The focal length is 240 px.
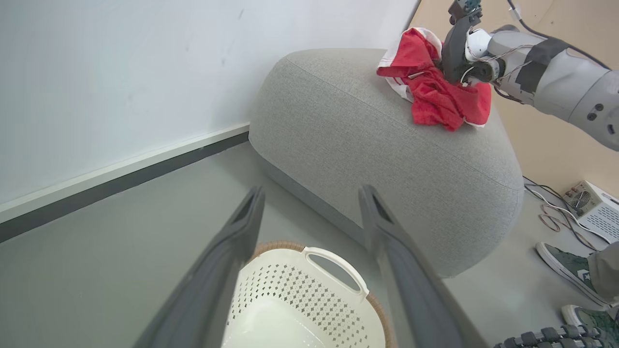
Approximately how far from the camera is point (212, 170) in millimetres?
594

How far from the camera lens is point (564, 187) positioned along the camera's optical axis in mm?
1291

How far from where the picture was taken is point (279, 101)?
18.01 inches

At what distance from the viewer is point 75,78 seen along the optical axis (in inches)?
12.12

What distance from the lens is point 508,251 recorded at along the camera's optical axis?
78.3cm

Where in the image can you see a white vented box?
(592,210)

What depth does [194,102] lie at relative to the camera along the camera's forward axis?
499 millimetres

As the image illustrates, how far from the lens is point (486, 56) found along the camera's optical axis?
346 mm

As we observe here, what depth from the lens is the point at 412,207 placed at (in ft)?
1.35

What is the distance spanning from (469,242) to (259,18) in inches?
24.28

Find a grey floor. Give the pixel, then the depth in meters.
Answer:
(121, 270), 0.374 meters

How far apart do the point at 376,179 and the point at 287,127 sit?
0.651ft

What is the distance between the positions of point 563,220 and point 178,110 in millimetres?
1713

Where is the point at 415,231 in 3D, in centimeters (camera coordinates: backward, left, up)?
(-42.5, -18.8, -8.4)

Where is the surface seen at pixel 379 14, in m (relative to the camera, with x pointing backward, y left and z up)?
(-0.929, -0.275, 0.695)

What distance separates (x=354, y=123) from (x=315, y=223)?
267 millimetres

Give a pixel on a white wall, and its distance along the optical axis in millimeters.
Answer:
[121, 72], 353 millimeters

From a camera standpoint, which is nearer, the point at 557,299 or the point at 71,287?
the point at 71,287

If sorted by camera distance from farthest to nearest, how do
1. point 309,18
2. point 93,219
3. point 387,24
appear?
point 387,24, point 309,18, point 93,219

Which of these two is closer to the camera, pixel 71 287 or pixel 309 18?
pixel 71 287
